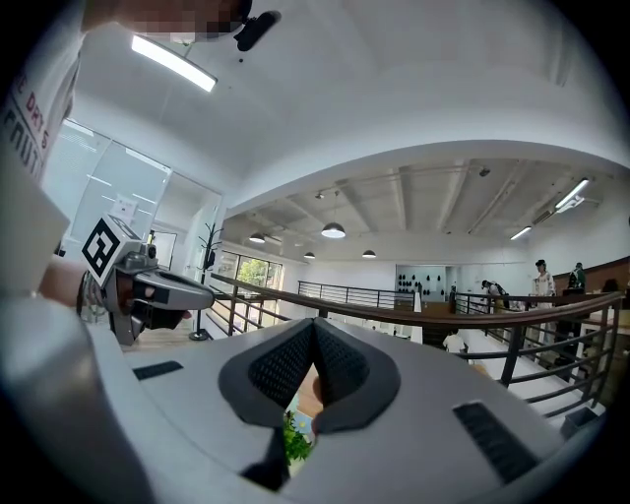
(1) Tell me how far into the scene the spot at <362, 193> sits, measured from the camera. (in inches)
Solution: about 156.7 in
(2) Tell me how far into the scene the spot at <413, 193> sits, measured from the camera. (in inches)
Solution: about 138.2 in
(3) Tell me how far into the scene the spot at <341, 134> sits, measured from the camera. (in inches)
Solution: about 51.9 in
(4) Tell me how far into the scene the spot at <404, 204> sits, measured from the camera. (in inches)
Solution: about 159.9 in
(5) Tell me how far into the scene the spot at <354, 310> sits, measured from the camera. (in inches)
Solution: about 34.5 in
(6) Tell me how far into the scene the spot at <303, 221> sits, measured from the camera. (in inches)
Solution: about 228.2 in
